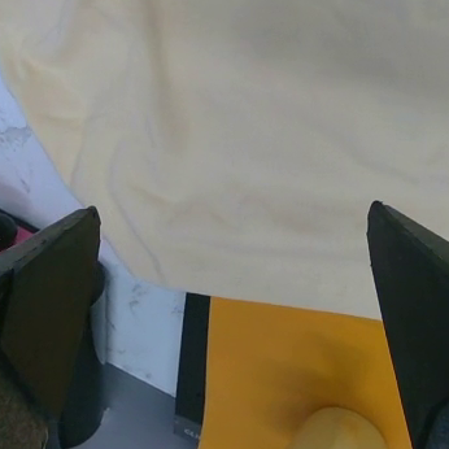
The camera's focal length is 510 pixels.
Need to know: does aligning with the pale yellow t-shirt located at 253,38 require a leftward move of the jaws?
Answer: no
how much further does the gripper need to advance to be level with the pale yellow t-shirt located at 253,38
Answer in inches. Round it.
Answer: Looks like 5 inches.
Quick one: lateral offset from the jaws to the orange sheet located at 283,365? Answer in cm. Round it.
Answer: For the orange sheet located at 283,365: 4 centimeters right.
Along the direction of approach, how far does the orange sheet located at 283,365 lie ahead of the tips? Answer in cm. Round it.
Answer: About 3 centimeters, forward only.
